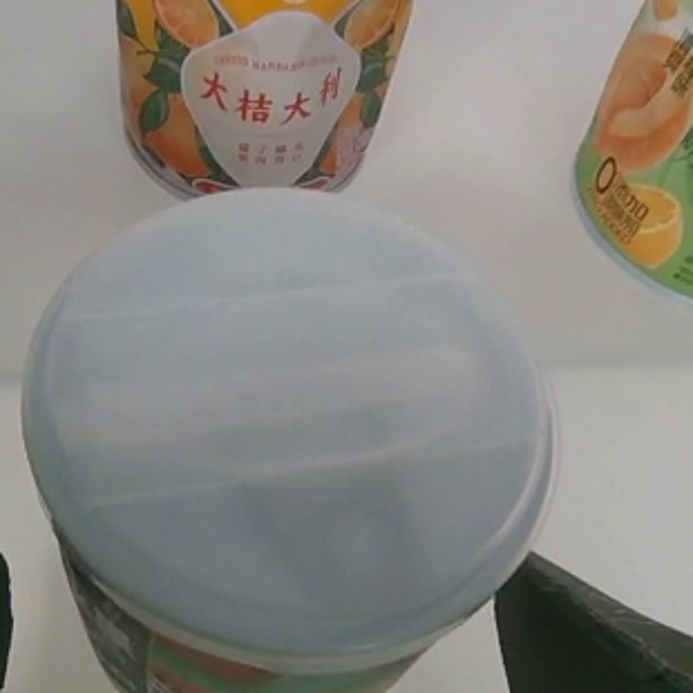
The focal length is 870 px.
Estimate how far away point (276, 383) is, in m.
0.104
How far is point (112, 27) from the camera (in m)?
0.237
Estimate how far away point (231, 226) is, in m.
0.114
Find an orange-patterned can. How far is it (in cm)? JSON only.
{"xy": [260, 34], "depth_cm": 17.1}
